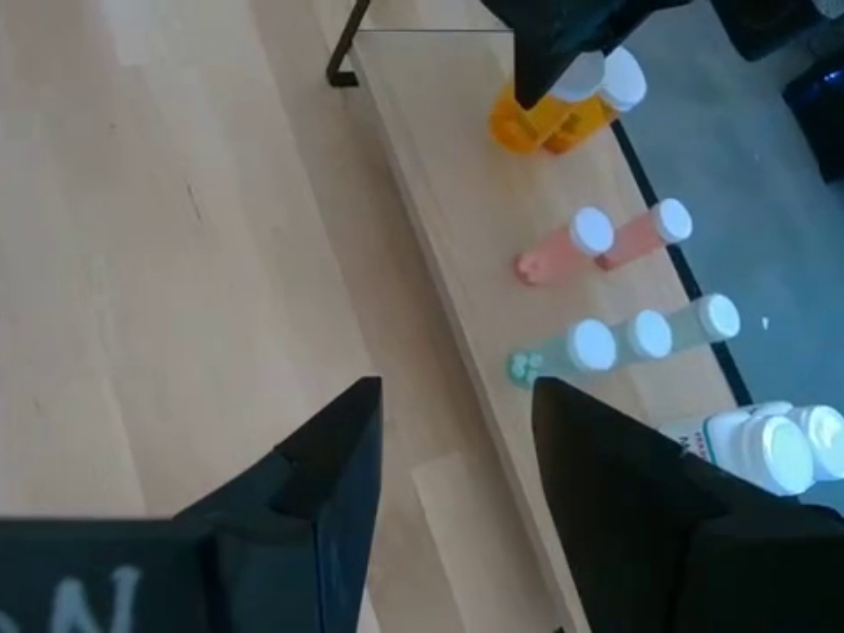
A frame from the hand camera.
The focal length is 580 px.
What is the distance that the fingertips are from the white bottle @ <755, 447>? Write numbers in words. Twenty-six centimetres.
Compared with the jaws, is the white cap @ <591, 227> on the left or the right? Right.
After going 40 centimetres forward, am I still short of the white cap @ <591, 227>? No.
